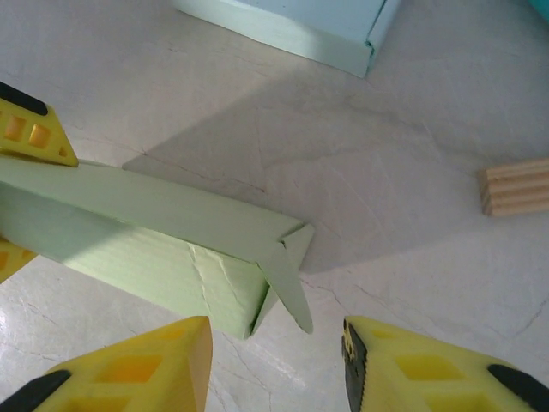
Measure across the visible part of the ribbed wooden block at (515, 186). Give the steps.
Real size ~ 2.8 cm
Edges: (513, 164), (519, 213)
Apparent size = sqrt((519 - 513)**2 + (213 - 164)**2) = 49 px
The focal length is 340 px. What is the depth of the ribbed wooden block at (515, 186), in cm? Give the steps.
Depth = focal length * real size / apparent size = 340 * 2.8 / 49 = 19.4 cm
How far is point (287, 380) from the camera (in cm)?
23.5
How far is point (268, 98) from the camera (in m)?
0.235
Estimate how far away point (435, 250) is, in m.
0.214
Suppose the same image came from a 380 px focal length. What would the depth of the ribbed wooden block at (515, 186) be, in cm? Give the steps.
Depth = focal length * real size / apparent size = 380 * 2.8 / 49 = 21.7 cm
